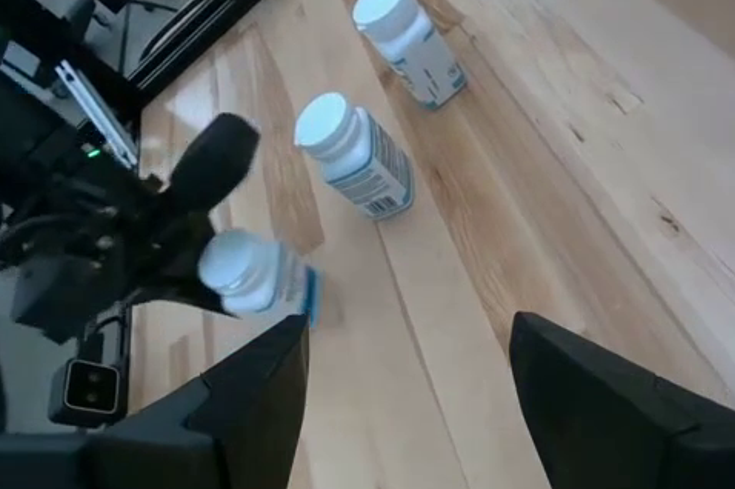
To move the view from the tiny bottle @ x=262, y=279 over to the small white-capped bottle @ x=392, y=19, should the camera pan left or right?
right

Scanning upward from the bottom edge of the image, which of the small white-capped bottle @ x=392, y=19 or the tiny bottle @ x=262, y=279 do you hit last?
the small white-capped bottle

